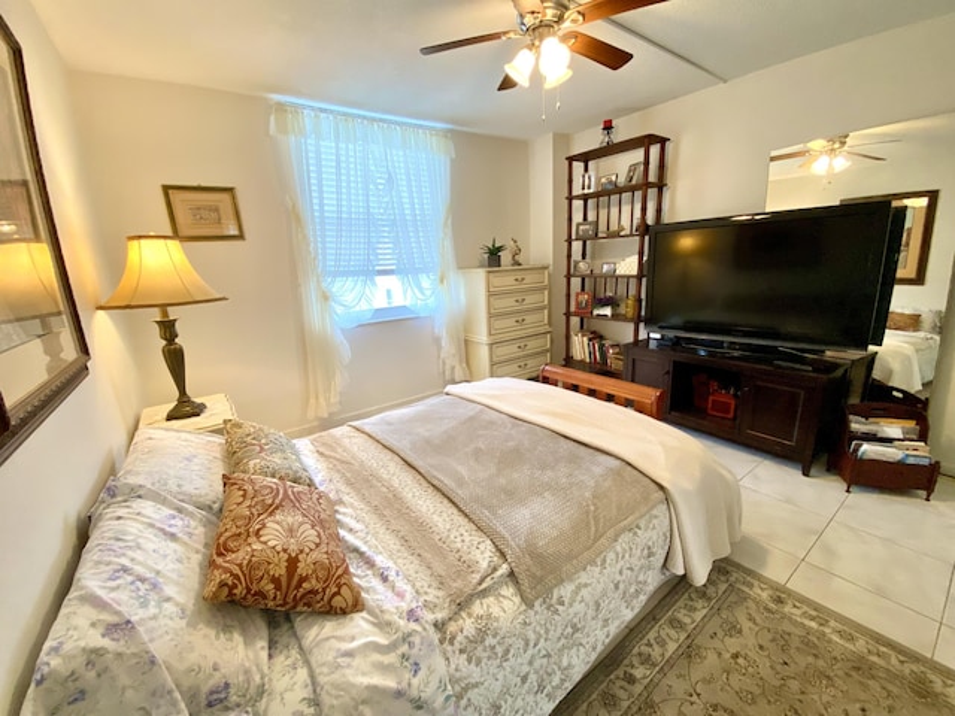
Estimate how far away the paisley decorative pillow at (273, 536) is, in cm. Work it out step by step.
Endpoints: (203, 594), (361, 594)
Actual span ≈ 33.8 cm
Span in the image = 361 - 203 = 158 px
Focal length ≈ 410 px
Distance from the camera = focal length × actual span / span in the image = 410 × 33.8 / 158 = 87.7 cm
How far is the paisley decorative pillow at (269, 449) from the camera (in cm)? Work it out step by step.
Endpoints: (225, 461), (311, 477)
Actual span ≈ 28.9 cm
Span in the image = √((311 - 225)² + (477 - 461)²) = 87 px
Distance from the camera = focal length × actual span / span in the image = 410 × 28.9 / 87 = 136.2 cm
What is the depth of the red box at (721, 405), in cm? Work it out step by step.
Endpoints: (706, 404), (736, 404)
Actual span ≈ 20.6 cm
Span in the image = 736 - 706 = 30 px
Distance from the camera = focal length × actual span / span in the image = 410 × 20.6 / 30 = 281.5 cm
